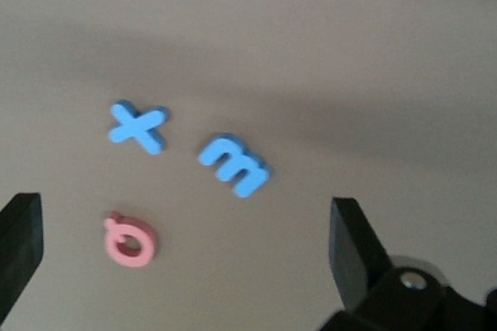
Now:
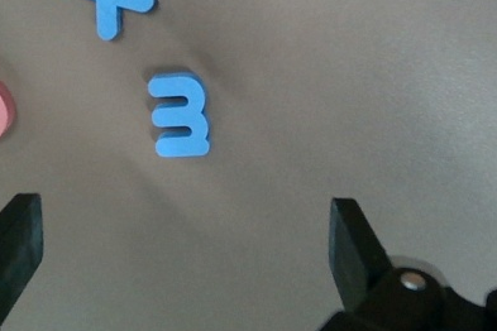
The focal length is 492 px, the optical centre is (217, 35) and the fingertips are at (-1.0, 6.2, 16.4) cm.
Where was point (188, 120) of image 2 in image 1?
[240, 164]
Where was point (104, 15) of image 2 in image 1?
[144, 141]
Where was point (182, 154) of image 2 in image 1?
[255, 187]
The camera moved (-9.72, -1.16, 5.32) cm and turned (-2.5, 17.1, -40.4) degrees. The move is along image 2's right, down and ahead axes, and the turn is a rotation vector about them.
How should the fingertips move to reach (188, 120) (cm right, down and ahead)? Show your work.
Match in image 1: (240, 164)
Lens distortion: small
With the camera's turn undone = (240, 164) rotated by (2.5, -17.1, 40.4) degrees = (16, 81)
Shift in x = 16 − 188 = -172 px
Pixels from centre = 16 − 217 = -201 px
Depth = (focal length × move right − pixels from centre × move ahead) ÷ shift = (492 × (-9.72) − (-201) × 5.32) ÷ (-172) = (-4782.24 − (-1069.32)) ÷ (-172) = -3712.92 ÷ (-172) = 21.6 cm
Right of the camera = (x − centre x) × depth ÷ focal length = (188 − 217) × 21.6 ÷ 492 = -1.3 cm
Down from the camera = (y − centre y) × depth ÷ focal length = (120 − 35) × 21.6 ÷ 492 = 3.7 cm
Offset = (right, down, depth) − fingertips = (-1.3, 3.7, 21.6) − (-1.0, 6.2, 16.4) = (-0.3, -2.5, 5.2) cm
Between the fingers? no
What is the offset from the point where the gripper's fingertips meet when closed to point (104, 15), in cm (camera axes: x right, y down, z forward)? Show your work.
Match in image 1: (144, 141)
Lens distortion: small
With the camera's turn undone = (144, 141) rotated by (2.5, -17.1, 40.4) degrees = (-57, -3)
Shift in x = -57 − 104 = -161 px
Pixels from centre = -57 − 217 = -274 px
Depth = (focal length × move right − pixels from centre × move ahead) ÷ shift = (492 × (-9.72) − (-274) × 5.32) ÷ (-161) = (-4782.24 − (-1457.68)) ÷ (-161) = -3324.56 ÷ (-161) = 20.6 cm
Right of the camera = (x − centre x) × depth ÷ focal length = (104 − 217) × 20.6 ÷ 492 = -4.7 cm
Down from the camera = (y − centre y) × depth ÷ focal length = (15 − 35) × 20.6 ÷ 492 = -0.8 cm
Offset = (right, down, depth) − fingertips = (-4.7, -0.8, 20.6) − (-1.0, 6.2, 16.4) = (-3.7, -7.0, 4.2) cm
Between the fingers? no
